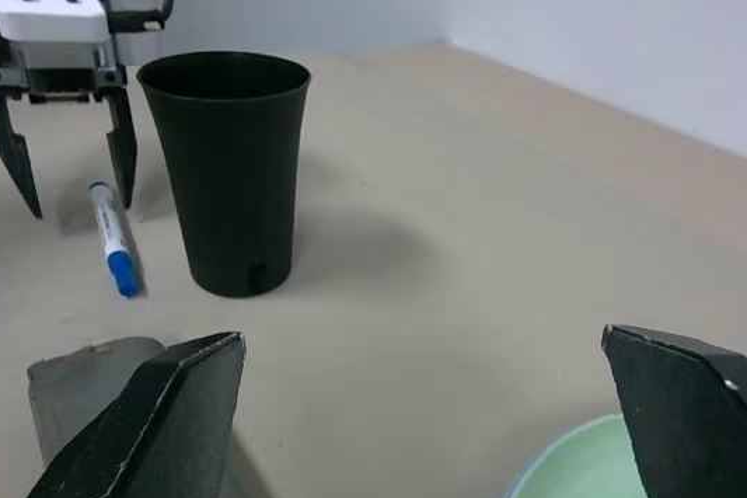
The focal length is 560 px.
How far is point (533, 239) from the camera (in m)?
0.38
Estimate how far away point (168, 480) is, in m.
0.07
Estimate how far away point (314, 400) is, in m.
0.24
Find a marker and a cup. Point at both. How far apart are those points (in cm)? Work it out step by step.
Marker: pixel (111, 241), depth: about 31.2 cm
Cup: pixel (227, 164), depth: about 24.5 cm
Gap across the image: about 8.7 cm
Depth gap = 31.2 - 24.5 = 6.7 cm
Total distance = sqrt(gap across the image^2 + depth gap^2) = sqrt(8.7^2 + 6.7^2) = 11.0 cm
